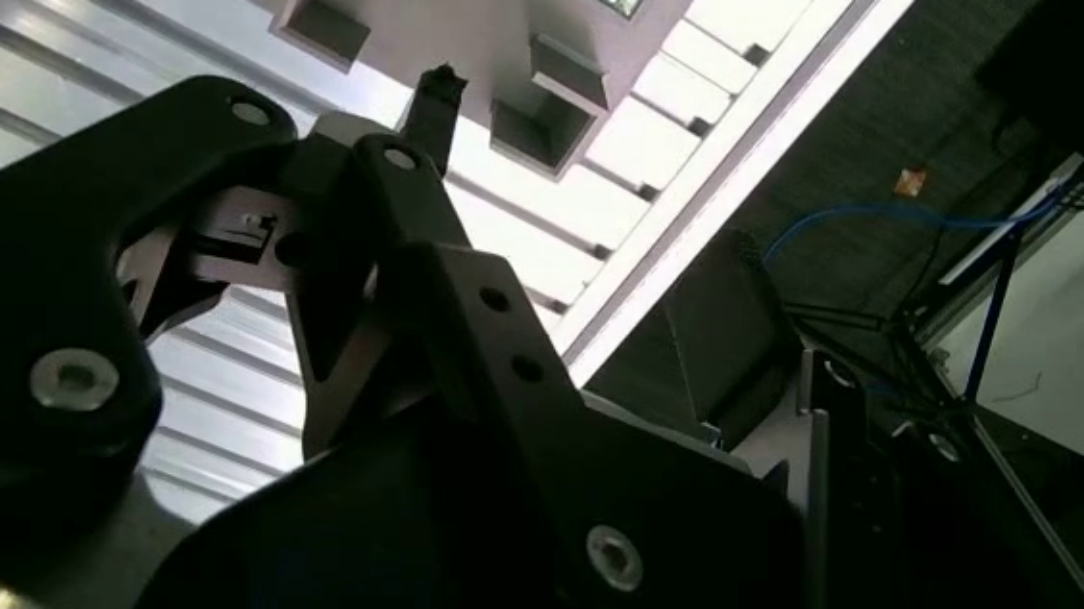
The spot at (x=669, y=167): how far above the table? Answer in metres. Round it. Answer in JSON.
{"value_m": 0.00}
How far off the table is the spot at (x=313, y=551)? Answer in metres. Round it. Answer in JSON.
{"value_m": 0.28}
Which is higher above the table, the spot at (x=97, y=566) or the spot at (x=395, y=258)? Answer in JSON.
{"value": "spot at (x=97, y=566)"}
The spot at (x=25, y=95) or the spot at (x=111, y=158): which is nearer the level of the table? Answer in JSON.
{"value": "spot at (x=25, y=95)"}
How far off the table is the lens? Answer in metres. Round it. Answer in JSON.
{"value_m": 0.32}
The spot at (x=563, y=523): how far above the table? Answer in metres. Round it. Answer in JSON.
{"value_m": 0.28}
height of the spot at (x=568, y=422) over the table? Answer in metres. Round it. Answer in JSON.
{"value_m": 0.26}
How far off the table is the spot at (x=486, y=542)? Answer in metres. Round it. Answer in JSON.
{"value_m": 0.28}
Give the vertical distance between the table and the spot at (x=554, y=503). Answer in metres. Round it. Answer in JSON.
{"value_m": 0.28}
